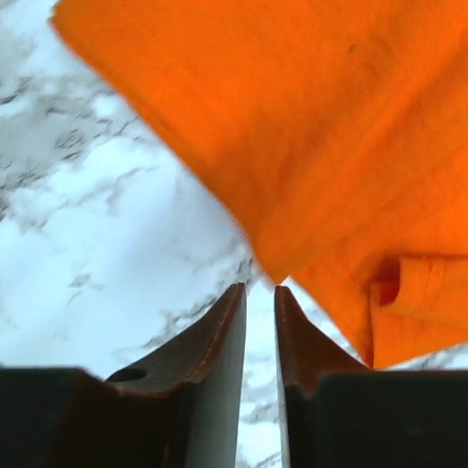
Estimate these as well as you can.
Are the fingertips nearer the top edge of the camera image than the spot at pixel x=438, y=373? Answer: yes
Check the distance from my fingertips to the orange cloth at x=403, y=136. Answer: 0.086 meters
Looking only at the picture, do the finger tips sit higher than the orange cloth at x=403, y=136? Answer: no
